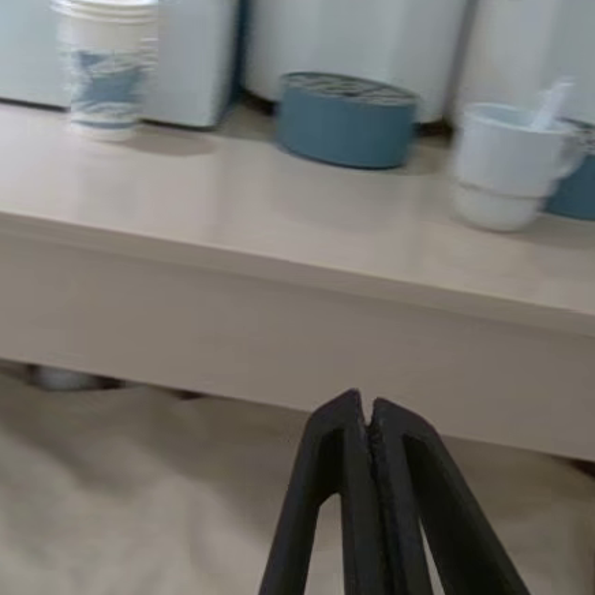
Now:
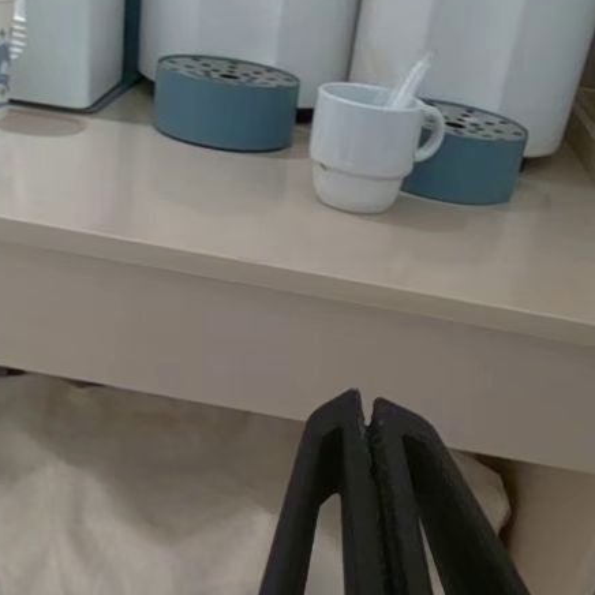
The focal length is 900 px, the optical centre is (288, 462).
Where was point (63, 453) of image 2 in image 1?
[177, 466]
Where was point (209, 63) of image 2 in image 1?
[326, 81]
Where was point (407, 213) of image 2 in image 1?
[542, 230]
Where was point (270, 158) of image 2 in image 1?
[391, 175]
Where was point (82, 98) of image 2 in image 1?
[205, 117]
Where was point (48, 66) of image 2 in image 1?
[171, 85]
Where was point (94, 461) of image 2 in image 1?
[209, 474]
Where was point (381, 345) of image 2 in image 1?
[543, 364]
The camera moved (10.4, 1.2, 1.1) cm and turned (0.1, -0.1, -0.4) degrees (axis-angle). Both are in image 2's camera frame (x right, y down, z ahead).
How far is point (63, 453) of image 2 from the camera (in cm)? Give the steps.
Match in image 1: (177, 466)
Lens distortion: small
With the camera's turn undone = (177, 466) rotated by (-0.1, 0.1, 0.4) degrees = (179, 467)
Shift in x = 179 - 63 = 116 px
Pixels from centre = 179 - 288 = -109 px
Depth = (focal length * move right - pixels from centre * move ahead) / shift = (900 * 10.4 - (-109) * 1.1) / 116 = (9360 - (-119.9)) / 116 = 9479.9 / 116 = 81.7 cm
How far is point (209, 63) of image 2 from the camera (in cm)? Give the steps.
Match in image 1: (326, 81)
Lens distortion: small
With the camera's turn undone = (326, 81) rotated by (-0.1, 0.1, 0.4) degrees = (330, 83)
Shift in x = 330 - 209 = 121 px
Pixels from centre = 330 - 288 = 42 px
Depth = (focal length * move right - pixels from centre * move ahead) / shift = (900 * 10.4 - 42 * 1.1) / 121 = (9360 - 46.2) / 121 = 9313.8 / 121 = 77.0 cm
